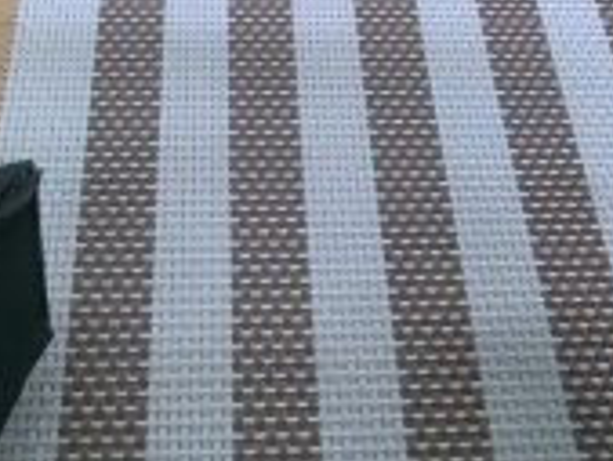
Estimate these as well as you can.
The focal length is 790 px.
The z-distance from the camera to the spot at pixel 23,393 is 4.1 inches.
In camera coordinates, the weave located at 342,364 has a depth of 4.3 inches.
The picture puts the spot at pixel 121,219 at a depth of 4.6 inches.
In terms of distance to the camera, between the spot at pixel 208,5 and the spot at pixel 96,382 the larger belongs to the spot at pixel 208,5.
